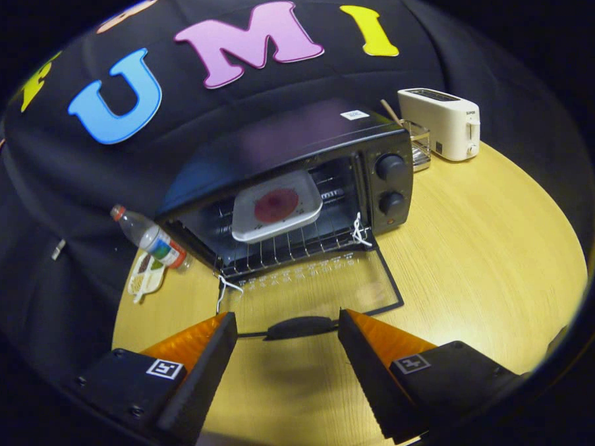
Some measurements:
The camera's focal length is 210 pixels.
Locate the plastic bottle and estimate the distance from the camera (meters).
(149, 238), 0.348 m
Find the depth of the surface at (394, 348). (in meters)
Approximately 0.083 m
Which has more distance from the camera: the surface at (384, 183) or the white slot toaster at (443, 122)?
The white slot toaster at (443, 122)
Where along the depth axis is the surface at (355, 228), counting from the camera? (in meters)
Approximately 0.309 m
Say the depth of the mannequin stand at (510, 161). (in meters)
This photo doesn't show any mannequin stand.
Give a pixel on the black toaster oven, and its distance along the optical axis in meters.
(288, 149), 0.226 m
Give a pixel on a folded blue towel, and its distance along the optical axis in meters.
I can't find the folded blue towel in this picture.
